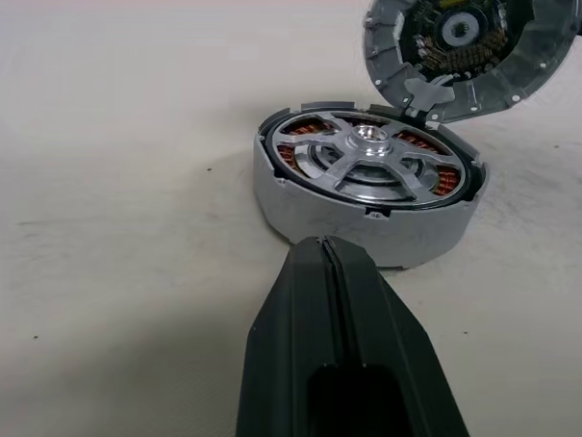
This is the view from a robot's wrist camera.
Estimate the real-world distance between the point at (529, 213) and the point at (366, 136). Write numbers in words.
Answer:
Four inches.
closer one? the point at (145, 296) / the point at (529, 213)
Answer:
The point at (145, 296).
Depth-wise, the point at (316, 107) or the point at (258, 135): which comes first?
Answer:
The point at (258, 135).
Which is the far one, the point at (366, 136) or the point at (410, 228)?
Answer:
The point at (366, 136).
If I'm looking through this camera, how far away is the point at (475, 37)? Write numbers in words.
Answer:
Six inches.
